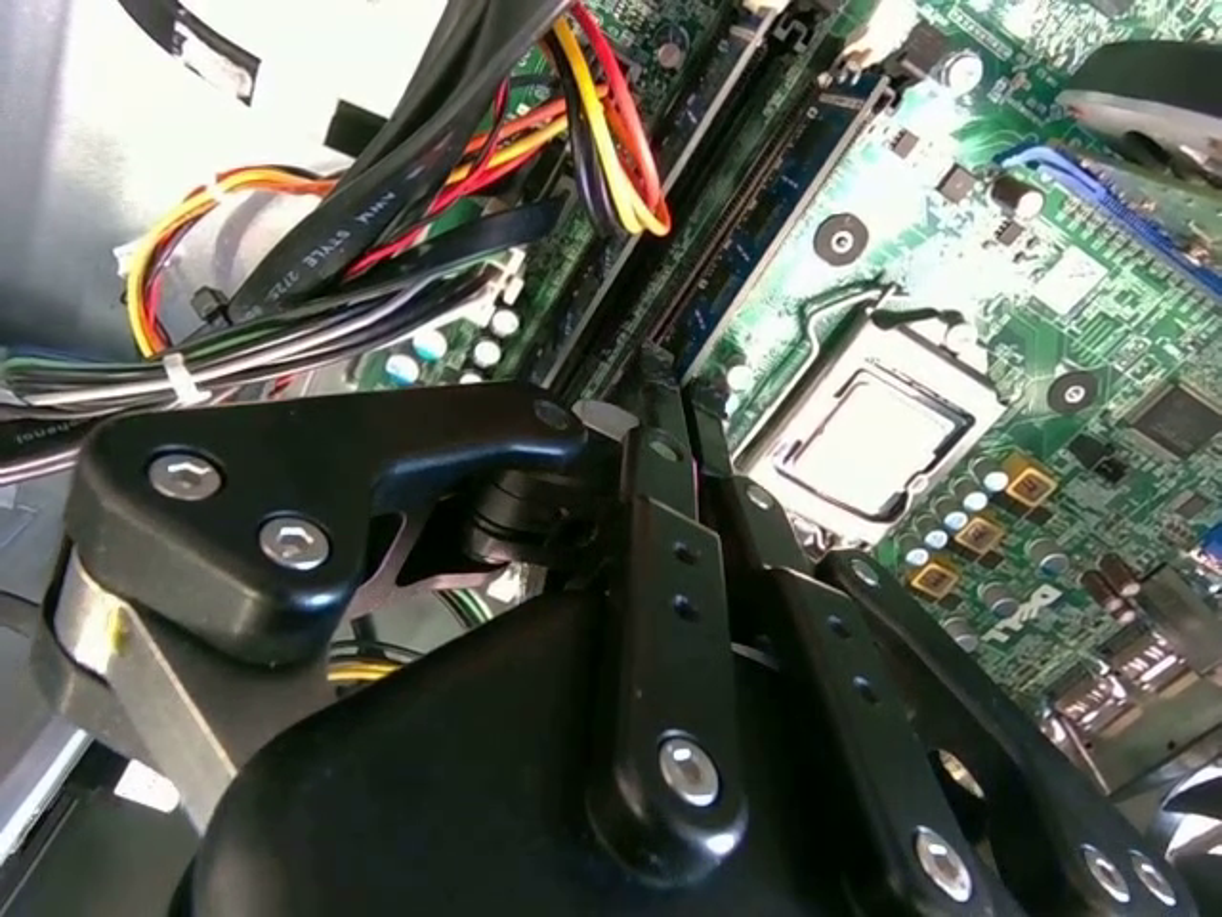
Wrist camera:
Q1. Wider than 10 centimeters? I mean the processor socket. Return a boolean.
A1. False

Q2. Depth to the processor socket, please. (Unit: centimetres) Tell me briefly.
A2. Looking through the camera, the processor socket is about 18.5 centimeters away.

